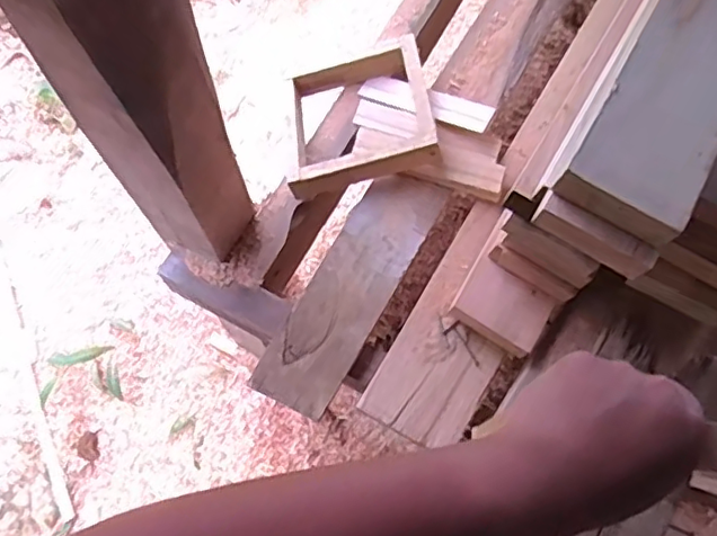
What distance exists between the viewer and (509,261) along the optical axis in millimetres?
580

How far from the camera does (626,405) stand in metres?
0.38

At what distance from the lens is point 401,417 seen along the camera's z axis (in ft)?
1.94

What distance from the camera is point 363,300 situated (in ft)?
2.05

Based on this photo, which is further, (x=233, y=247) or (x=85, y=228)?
(x=85, y=228)

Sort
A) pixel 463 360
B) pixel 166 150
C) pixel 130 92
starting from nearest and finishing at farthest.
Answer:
pixel 130 92 < pixel 166 150 < pixel 463 360

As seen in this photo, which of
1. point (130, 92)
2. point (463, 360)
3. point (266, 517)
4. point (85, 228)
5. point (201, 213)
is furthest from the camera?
point (85, 228)

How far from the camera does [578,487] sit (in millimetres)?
343

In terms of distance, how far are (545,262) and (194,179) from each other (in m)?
0.29

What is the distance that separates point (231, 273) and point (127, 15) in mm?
336

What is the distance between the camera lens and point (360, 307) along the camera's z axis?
24.50 inches

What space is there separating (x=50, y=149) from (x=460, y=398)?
169.9 cm

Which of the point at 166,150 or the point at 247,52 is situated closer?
the point at 166,150

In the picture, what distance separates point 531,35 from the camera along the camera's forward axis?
2.369 ft

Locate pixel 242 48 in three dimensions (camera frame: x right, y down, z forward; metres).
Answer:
(-0.361, -0.684, 2.065)

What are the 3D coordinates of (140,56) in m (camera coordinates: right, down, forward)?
(-0.120, -0.116, 0.364)

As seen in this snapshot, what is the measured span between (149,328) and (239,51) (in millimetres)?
1019

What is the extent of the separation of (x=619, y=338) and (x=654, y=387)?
0.649 feet

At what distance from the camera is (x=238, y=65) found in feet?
6.69

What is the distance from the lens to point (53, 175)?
1904 millimetres

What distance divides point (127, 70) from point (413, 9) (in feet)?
1.51

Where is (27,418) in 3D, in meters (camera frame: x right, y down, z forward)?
(-0.793, 0.361, 1.586)
